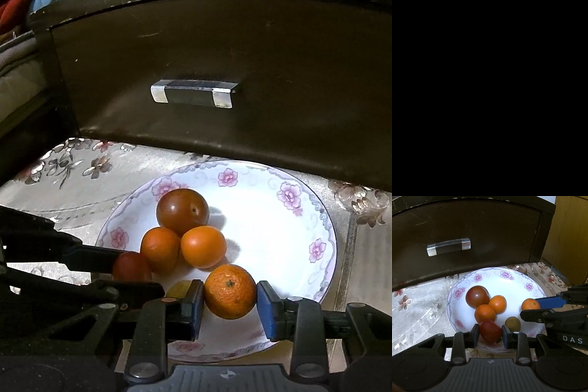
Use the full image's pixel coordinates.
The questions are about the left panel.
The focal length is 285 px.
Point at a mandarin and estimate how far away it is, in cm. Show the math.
Position in the image: (230, 291)
Opposite edges: (227, 264), (232, 319)
Span in pixels = √((232 - 227)² + (319 - 264)²) = 55 px
Actual span ≈ 2.7 cm
Distance = focal length · actual span / span in pixels = 285 · 2.7 / 55 = 14.0 cm
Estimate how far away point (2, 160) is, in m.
0.319
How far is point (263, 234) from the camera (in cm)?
22.9
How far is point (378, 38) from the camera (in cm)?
16.2
